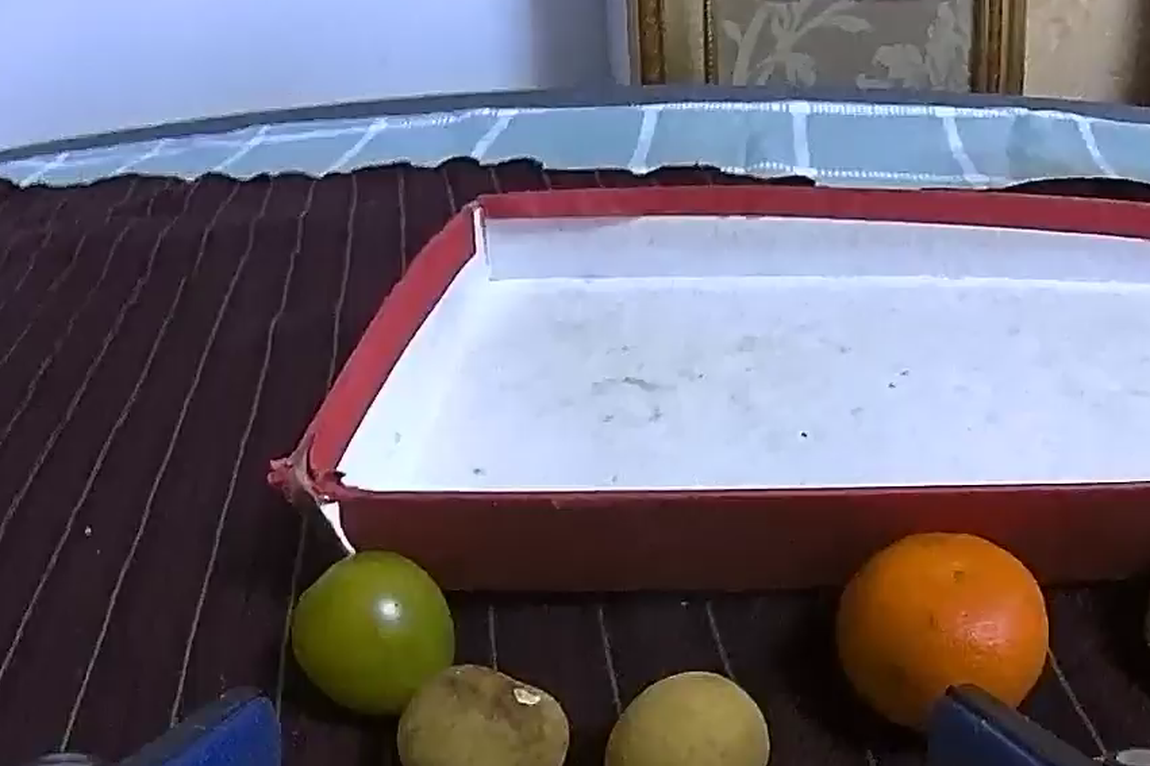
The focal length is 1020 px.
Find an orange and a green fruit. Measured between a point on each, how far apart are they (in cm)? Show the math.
Orange: at (942, 607), depth ≈ 18.1 cm
Green fruit: at (372, 626), depth ≈ 19.1 cm
Gap across the image ≈ 10.8 cm
Depth gap = 19.1 - 18.1 = 1.0 cm
Total distance = sqrt(gap across the image^2 + depth gap^2) = sqrt(10.8^2 + 1.0^2) = 10.8 cm
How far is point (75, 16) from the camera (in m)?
0.834
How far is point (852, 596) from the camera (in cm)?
19.3
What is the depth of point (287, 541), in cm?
25.8
